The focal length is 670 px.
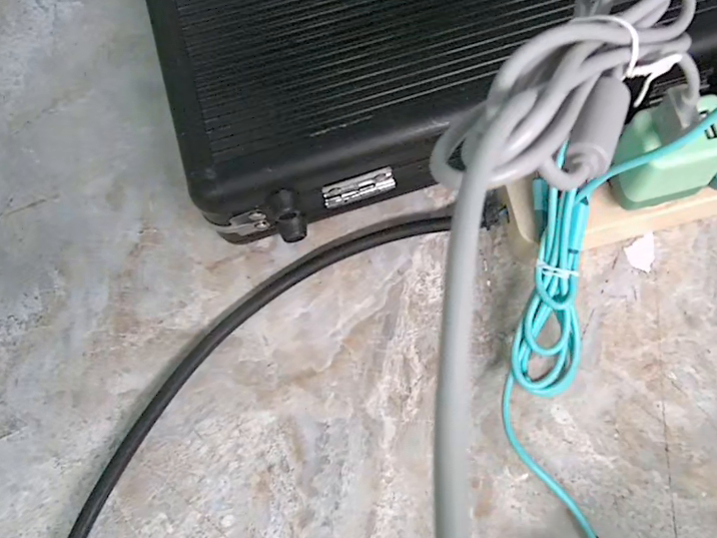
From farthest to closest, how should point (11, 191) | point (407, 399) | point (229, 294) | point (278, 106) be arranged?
point (11, 191), point (229, 294), point (407, 399), point (278, 106)

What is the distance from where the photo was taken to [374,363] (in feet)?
1.07

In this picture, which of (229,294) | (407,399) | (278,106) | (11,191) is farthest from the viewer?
(11,191)

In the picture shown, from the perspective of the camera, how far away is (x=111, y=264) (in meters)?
0.35

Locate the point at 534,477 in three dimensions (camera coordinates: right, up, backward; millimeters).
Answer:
(82, -89, -303)

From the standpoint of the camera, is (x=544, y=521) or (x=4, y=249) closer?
(x=544, y=521)

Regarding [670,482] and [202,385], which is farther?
[202,385]

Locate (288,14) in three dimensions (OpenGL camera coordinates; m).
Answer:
(-0.029, 0.106, -0.304)

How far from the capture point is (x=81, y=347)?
0.34 m

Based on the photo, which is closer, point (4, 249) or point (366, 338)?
point (366, 338)

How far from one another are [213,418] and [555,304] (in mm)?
164

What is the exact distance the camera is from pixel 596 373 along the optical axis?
31.1 cm

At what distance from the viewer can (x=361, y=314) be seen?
332mm

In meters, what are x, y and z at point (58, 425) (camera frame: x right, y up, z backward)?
(-0.133, -0.066, -0.334)

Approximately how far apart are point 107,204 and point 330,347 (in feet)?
0.44

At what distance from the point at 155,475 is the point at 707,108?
28.1 cm

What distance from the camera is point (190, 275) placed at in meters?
0.34

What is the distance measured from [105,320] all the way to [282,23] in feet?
0.51

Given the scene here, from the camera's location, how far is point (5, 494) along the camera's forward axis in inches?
12.97

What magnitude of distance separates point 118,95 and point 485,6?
7.85 inches

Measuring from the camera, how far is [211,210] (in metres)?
0.29

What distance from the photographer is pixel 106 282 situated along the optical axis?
0.35 metres

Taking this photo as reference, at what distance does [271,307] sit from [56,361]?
0.10m
